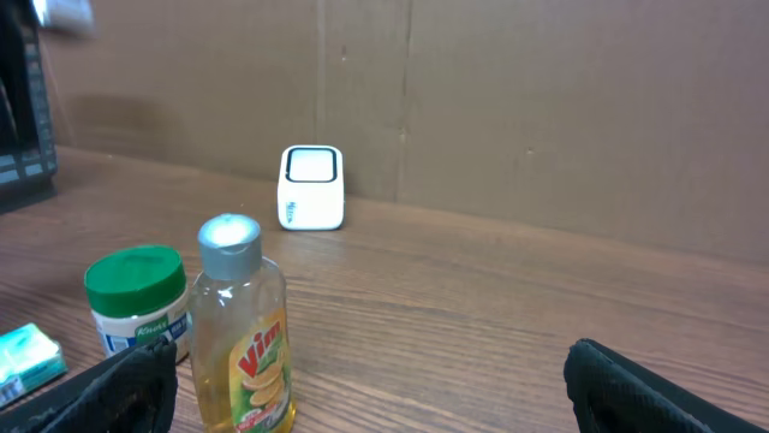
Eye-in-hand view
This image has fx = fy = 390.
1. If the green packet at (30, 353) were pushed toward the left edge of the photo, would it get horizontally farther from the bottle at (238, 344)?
yes
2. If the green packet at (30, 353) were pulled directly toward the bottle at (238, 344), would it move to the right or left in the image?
right
